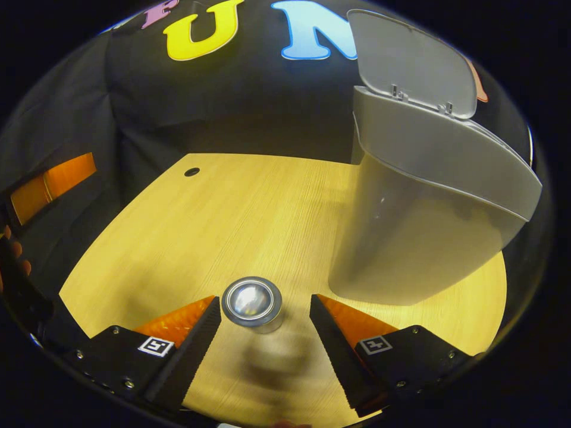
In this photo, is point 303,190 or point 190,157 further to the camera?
point 190,157

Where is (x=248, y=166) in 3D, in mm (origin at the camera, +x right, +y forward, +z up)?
(-104, 531, 160)

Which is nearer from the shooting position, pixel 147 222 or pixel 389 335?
pixel 389 335

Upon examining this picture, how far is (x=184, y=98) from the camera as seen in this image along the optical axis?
0.411 m

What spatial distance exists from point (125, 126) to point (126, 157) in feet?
0.493

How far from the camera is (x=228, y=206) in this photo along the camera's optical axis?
414 millimetres

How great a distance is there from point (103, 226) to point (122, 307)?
2.906 ft

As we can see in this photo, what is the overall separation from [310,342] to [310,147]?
0.520 m

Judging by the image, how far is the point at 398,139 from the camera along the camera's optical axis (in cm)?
9.0

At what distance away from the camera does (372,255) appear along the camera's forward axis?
165mm

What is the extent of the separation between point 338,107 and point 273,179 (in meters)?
0.279

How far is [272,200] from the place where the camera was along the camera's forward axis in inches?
16.50

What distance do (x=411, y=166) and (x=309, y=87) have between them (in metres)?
0.428

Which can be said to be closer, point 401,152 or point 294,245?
point 401,152

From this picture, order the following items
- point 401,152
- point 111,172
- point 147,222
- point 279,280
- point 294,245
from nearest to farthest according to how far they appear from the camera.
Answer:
point 401,152
point 279,280
point 294,245
point 147,222
point 111,172

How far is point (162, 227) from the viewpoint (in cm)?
37.4

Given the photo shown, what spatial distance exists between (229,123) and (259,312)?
56.5cm

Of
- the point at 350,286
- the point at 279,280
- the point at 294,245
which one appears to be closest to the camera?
the point at 350,286

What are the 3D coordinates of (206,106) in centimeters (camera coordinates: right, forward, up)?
(-22.8, 45.1, 37.6)

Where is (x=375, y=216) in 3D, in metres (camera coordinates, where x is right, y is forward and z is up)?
(0.071, 0.138, -0.001)

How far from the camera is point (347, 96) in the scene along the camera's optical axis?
1.197 feet

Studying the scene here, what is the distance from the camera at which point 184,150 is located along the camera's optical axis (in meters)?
0.579

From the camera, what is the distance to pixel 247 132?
52.1 cm
